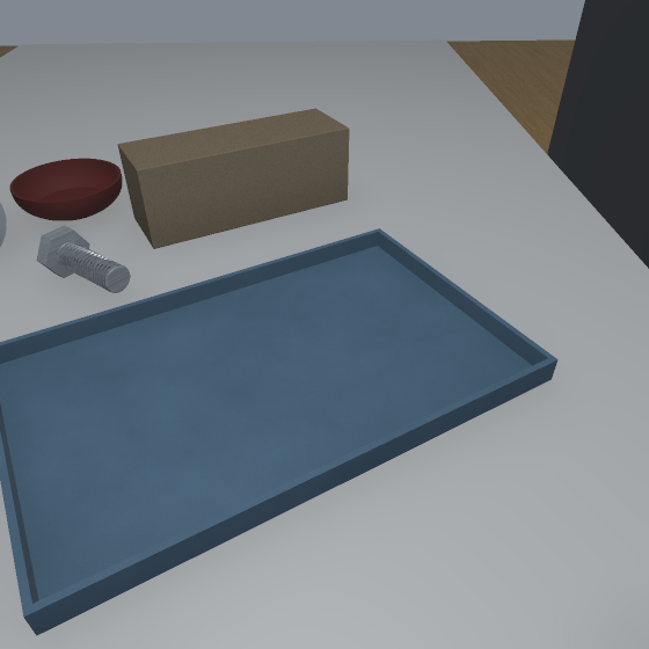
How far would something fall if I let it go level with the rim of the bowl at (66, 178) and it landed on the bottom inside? 0.9 inches
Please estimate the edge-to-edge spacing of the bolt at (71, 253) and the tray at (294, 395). 1.0 inches
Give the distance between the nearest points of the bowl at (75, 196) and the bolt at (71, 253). 1.8 inches
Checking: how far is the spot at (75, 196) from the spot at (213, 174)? 6.0 inches
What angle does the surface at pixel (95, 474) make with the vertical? 90°
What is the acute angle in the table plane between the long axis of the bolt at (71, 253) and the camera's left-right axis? 36°
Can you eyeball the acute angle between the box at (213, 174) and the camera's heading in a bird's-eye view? 61°
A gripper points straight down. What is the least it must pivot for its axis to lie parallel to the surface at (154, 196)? 0°
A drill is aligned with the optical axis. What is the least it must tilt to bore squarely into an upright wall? 38°
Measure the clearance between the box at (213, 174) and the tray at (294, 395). 3.1 inches
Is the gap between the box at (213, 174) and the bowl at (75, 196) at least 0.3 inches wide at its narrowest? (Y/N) Y
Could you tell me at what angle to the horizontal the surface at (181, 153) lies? 0°
